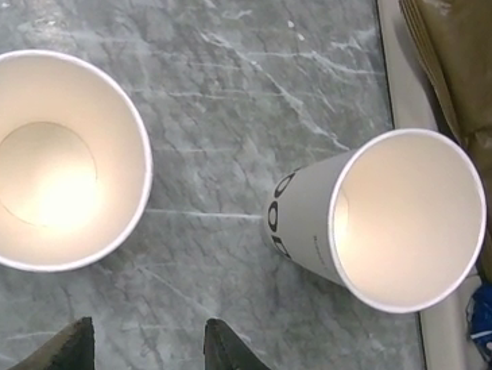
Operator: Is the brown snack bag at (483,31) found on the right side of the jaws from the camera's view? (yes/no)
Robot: yes
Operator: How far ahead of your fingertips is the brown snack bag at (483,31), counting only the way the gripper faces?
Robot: 8.7in
